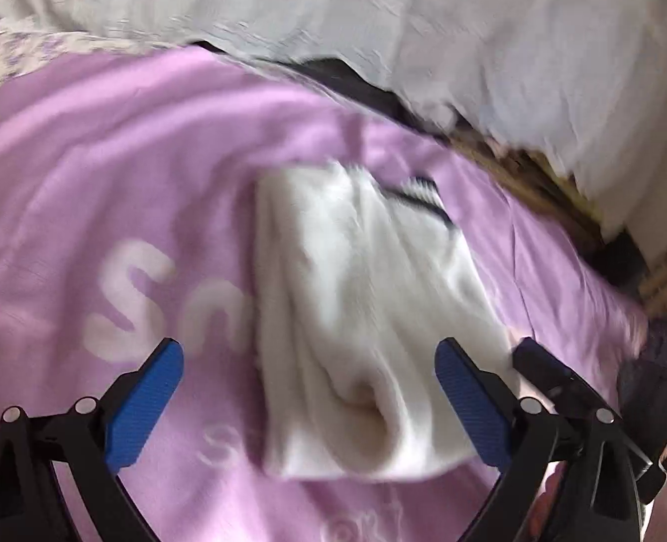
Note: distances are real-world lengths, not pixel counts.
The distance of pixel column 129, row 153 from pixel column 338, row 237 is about 17.8 cm.
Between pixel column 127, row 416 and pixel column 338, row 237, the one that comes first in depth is pixel column 127, row 416.
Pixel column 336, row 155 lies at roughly 31.1 cm from the camera.
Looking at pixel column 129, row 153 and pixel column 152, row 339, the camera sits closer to pixel column 152, row 339.
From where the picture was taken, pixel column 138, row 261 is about 14.9 cm away.
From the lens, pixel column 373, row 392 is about 12.3 cm away.
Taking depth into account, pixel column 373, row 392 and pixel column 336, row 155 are 25.7 cm apart.
